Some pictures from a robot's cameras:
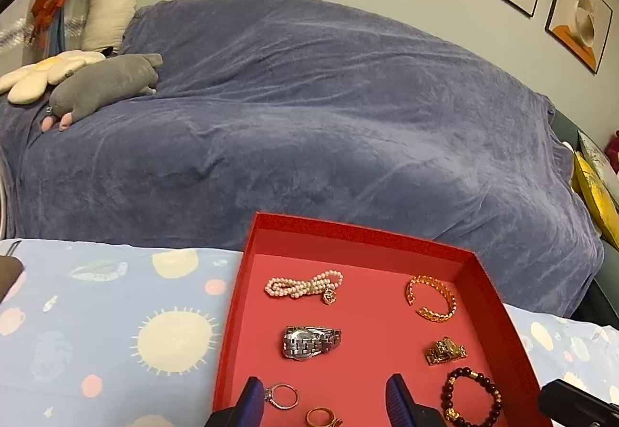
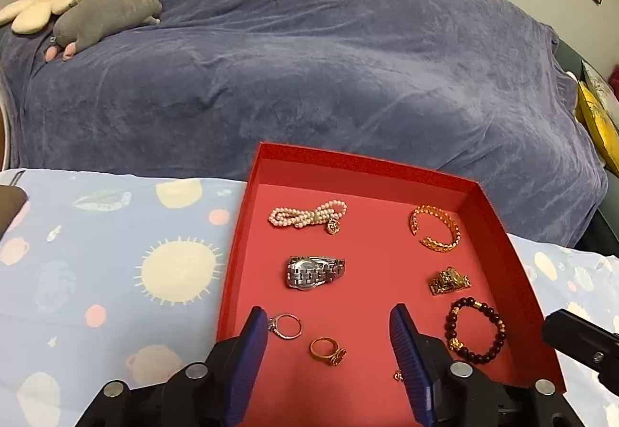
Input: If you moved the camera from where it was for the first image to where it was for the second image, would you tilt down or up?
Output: down
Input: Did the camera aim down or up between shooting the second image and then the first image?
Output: up
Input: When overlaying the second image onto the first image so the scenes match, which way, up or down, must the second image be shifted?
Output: down
